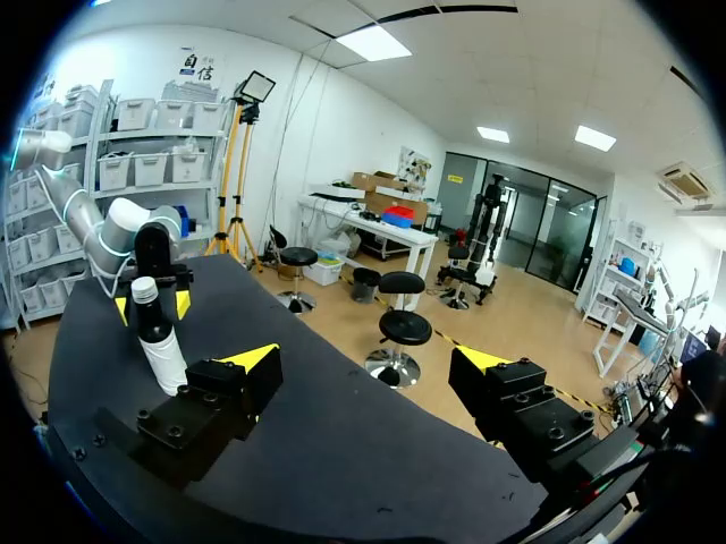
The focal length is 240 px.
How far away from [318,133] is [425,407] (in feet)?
10.25

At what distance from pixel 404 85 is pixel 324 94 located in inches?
46.40

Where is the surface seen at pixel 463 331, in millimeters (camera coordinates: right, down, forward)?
(956, 642, 2221)

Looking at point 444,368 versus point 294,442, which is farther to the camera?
point 444,368

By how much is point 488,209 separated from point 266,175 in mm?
2764

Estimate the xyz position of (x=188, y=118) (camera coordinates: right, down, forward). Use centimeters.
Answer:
(-151.8, -126.4, 128.2)

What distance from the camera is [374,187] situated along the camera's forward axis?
3377 millimetres

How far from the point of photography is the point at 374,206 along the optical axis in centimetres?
337.4

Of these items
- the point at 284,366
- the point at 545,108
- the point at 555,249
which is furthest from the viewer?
the point at 555,249

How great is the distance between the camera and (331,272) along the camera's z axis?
8.575 ft

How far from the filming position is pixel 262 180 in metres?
2.41

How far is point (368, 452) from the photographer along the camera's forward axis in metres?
0.27

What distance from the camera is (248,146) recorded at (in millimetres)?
2077

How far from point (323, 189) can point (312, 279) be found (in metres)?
1.01

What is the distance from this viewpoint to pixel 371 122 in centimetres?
330.1

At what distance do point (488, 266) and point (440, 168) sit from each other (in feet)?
11.63

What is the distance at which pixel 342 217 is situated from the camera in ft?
7.56

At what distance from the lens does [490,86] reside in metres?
2.04

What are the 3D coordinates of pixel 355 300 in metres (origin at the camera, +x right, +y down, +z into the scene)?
(-0.133, 0.338, 2.438)

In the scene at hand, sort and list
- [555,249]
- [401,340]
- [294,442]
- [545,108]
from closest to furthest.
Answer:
[294,442], [401,340], [545,108], [555,249]

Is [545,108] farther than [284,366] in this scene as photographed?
Yes

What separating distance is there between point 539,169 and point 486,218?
352.7 centimetres
